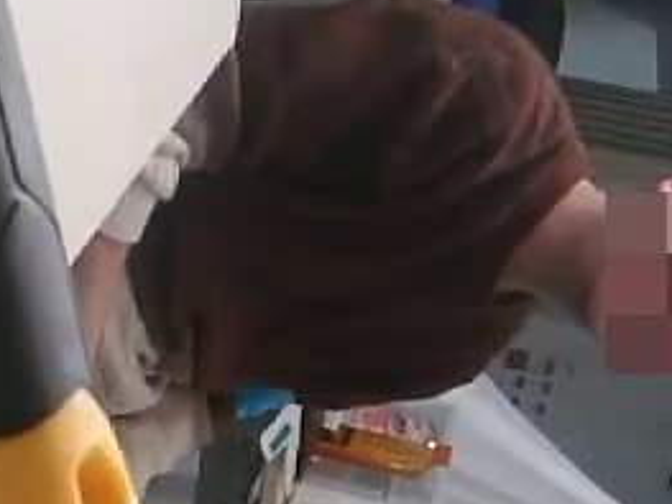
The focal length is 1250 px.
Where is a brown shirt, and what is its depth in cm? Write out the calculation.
Location: (394, 136)
Opposite edges: (211, 137), (505, 262)
Size in pixels = sqrt((505 - 211)^2 + (262 - 137)^2) = 319 px
Actual size ≈ 27.3 cm
Distance from the camera = focal length * actual size / size in pixels = 1250 * 27.3 / 319 = 107.0 cm
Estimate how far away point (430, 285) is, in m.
1.088
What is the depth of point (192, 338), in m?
1.213
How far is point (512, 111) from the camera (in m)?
0.988
